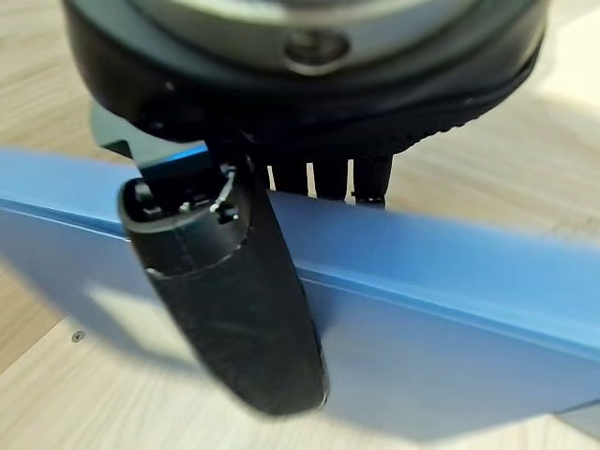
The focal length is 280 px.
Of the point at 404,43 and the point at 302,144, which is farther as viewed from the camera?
the point at 302,144

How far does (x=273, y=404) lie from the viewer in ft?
0.28

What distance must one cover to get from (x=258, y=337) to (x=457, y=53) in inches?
2.77

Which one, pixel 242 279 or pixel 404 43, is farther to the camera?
pixel 242 279

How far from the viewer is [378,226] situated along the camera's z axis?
0.296ft

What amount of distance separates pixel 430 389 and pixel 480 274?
58 millimetres

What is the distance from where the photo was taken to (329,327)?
0.10 meters

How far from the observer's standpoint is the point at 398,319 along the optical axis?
0.08 metres

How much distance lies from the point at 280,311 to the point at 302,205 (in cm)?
3.7

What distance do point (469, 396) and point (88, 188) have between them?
6.31 inches

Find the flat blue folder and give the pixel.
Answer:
[451,310]

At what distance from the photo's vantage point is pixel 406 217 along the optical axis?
0.09 m

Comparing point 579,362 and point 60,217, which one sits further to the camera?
point 60,217

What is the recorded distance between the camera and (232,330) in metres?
0.07

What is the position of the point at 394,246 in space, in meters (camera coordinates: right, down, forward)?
(0.029, 0.004, 0.087)

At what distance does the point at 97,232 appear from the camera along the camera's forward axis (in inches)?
3.73

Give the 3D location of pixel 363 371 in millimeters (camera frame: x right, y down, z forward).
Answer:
(26, 56, 116)

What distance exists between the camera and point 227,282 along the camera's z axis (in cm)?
6.4
